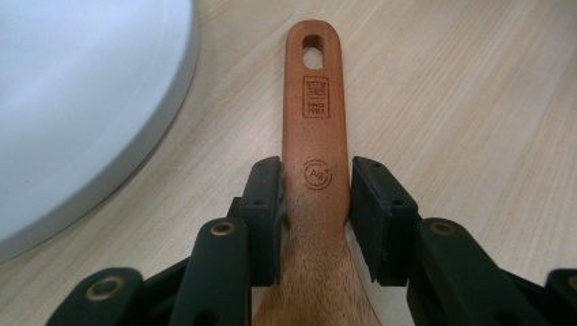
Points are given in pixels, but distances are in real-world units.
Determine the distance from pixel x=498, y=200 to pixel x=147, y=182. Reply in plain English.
Straight-line distance, pixel x=498, y=200 to pixel x=147, y=182: 14.1 cm.
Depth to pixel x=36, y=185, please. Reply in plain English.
Pixel x=36, y=185 sits 10.0 cm from the camera.
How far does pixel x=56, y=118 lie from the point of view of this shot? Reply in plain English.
Measured from the camera, pixel x=56, y=118 is 11.0 cm away.
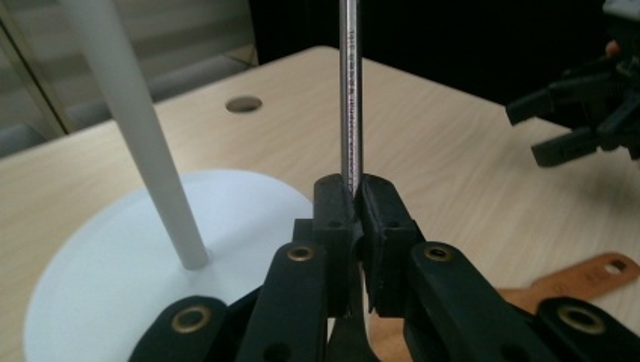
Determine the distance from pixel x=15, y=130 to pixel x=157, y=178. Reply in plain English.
Straight-line distance, pixel x=15, y=130 to pixel x=157, y=178: 141.1 cm.
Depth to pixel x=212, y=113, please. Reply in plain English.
Pixel x=212, y=113 sits 42.4 cm from the camera.
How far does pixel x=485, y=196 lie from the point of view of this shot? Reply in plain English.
Measured from the camera, pixel x=485, y=196 is 31.6 cm away.
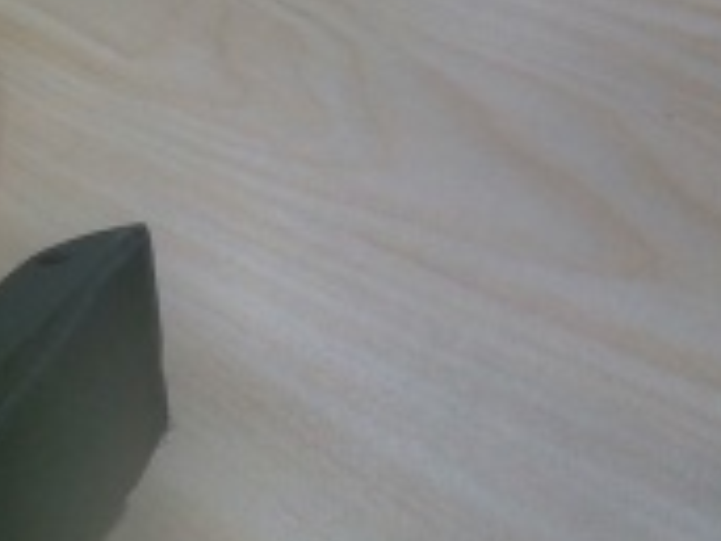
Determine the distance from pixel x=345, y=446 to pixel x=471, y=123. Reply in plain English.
Straight-line distance, pixel x=345, y=446 to pixel x=471, y=123: 6.8 cm.
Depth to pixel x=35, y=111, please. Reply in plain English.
Pixel x=35, y=111 sits 20.9 cm from the camera.
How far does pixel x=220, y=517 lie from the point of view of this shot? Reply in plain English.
Measured from the camera, pixel x=220, y=517 is 14.7 cm away.
